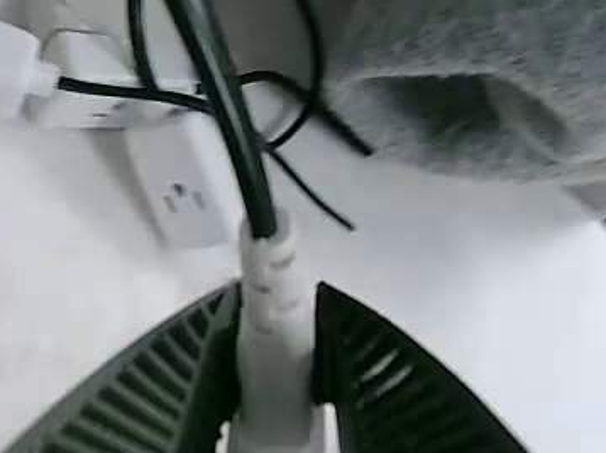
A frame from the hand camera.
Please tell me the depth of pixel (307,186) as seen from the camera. Roughly 13.5 in
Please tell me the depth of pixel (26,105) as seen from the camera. Roughly 10.2 in
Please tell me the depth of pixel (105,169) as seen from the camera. Roughly 10.7 in
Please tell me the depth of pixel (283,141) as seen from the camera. Roughly 13.5 in
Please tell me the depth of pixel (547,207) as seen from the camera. Roughly 19.8 in
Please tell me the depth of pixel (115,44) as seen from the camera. Roughly 10.9 in
